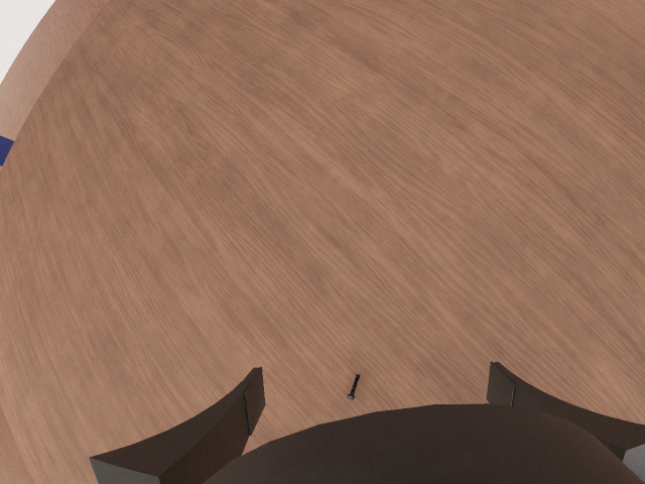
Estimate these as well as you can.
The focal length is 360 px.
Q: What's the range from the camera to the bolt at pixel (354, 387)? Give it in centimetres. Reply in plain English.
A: 24.8 cm from the camera.
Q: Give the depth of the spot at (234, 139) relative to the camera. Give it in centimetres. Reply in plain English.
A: Approximately 32.0 cm.
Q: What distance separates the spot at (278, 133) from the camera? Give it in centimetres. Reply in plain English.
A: Around 30.5 cm.
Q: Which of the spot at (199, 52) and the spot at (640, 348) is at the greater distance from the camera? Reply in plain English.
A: My answer is the spot at (199, 52).
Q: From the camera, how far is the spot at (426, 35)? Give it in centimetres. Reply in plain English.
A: Its depth is about 27.3 cm.
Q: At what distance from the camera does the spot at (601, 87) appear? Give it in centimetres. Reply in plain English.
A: Its depth is about 21.6 cm.
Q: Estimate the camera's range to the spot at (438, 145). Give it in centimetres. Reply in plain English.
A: 25.7 cm or so.
